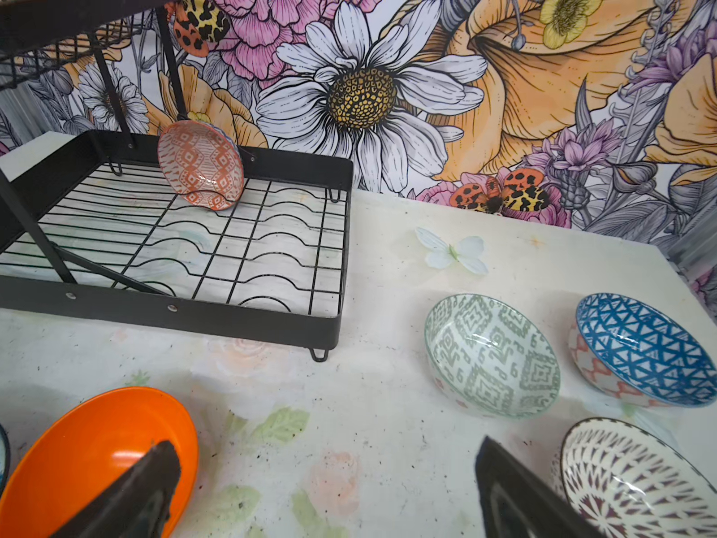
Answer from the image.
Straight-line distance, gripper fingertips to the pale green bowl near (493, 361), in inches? Close to 11.2 in.
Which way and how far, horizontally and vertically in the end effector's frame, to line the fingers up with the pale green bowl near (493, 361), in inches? It's 6.9 in right and 4.9 in down.
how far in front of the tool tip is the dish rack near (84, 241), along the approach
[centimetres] Still 29.3 cm.
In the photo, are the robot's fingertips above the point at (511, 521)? Yes.
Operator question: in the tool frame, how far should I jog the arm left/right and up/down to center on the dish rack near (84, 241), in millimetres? Move the gripper 306 mm left and 39 mm down.
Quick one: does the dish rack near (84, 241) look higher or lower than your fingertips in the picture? In the picture, the dish rack near (84, 241) appears higher than the fingertips.
